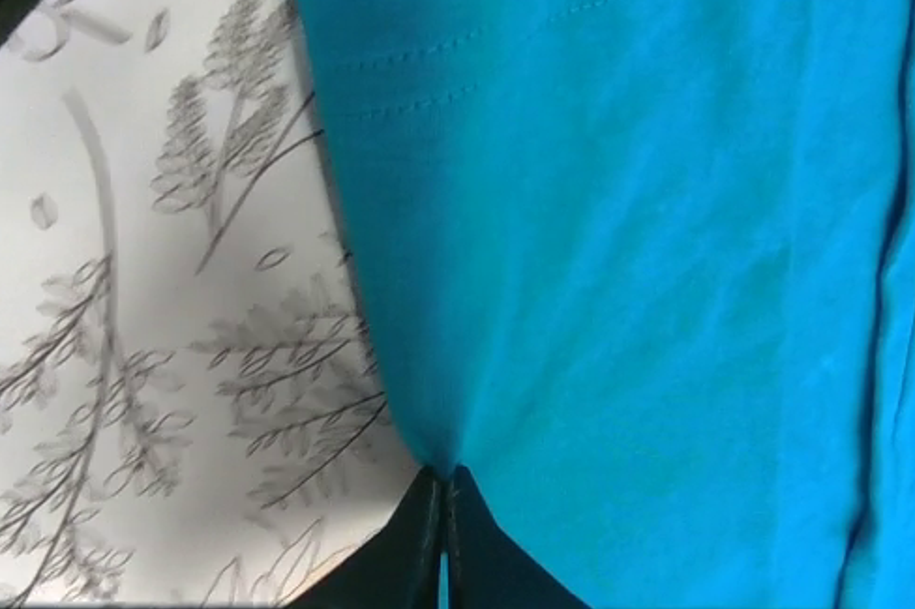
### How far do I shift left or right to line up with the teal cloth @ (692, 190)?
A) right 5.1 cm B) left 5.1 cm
A) right 5.1 cm

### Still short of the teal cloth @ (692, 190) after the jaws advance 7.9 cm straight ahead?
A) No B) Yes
A) No

